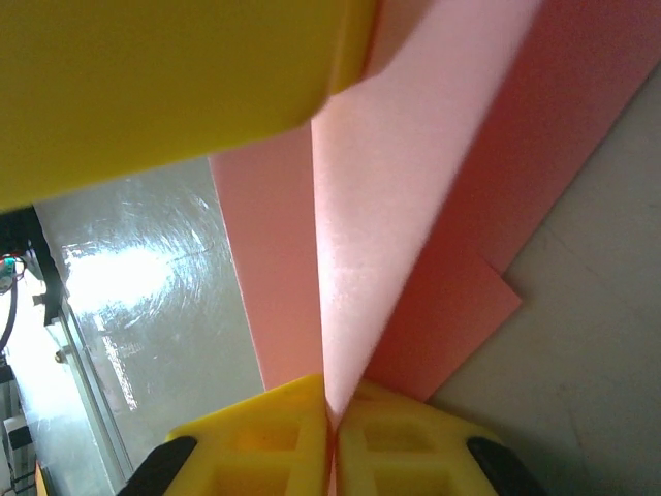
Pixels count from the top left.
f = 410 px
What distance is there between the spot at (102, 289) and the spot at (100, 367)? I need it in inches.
Approx. 2.6 in
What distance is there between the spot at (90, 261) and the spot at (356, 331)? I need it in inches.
Approx. 8.4 in
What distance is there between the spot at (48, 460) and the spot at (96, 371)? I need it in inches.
Approx. 15.6 in
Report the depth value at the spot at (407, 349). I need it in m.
Approx. 0.076 m
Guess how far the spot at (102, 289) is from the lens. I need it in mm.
Approx. 227 mm
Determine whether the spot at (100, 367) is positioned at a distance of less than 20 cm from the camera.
No
